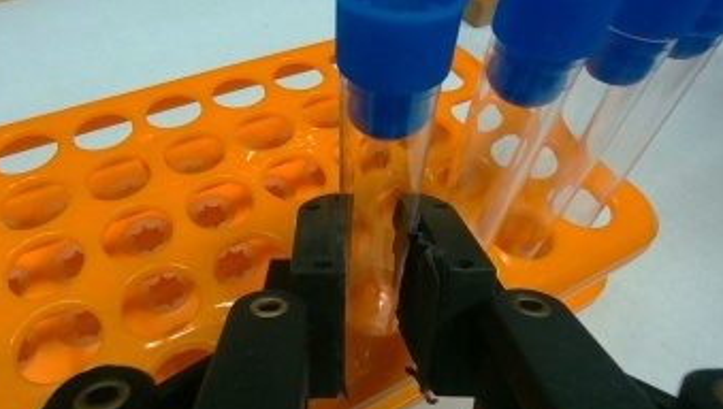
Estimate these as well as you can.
far object the orange rack located at column 88, row 228 vs the blue cap located at column 389, row 124 ... The orange rack.
depth of the spot at column 538, row 273 ... 11.8 cm.
the spot at column 310, row 395 depth (from camera) ... 8.1 cm.
the spot at column 195, row 22 depth value ... 27.8 cm.
depth order the spot at column 333, row 271 vs the spot at column 39, row 41 - farther ... The spot at column 39, row 41.
the spot at column 186, row 231 camera depth ... 11.8 cm.
